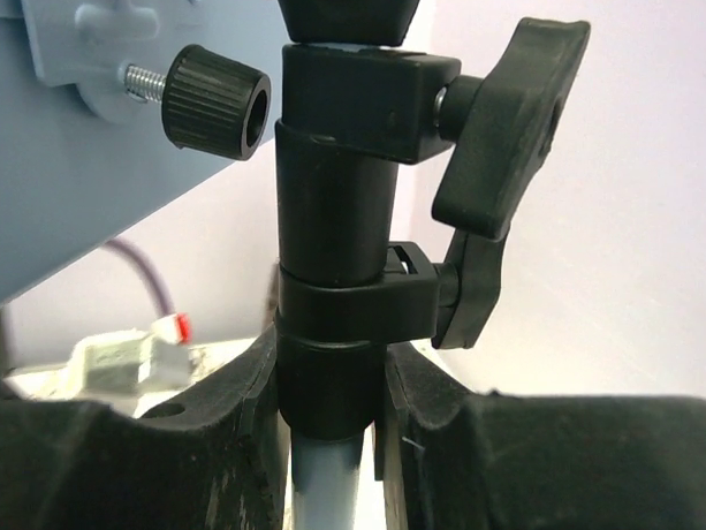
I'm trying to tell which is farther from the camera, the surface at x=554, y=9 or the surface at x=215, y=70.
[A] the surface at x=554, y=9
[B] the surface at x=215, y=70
A
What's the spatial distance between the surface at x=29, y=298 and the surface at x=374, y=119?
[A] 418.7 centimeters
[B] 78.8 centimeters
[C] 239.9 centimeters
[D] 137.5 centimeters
B
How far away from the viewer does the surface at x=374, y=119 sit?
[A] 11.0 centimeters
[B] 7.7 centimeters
B
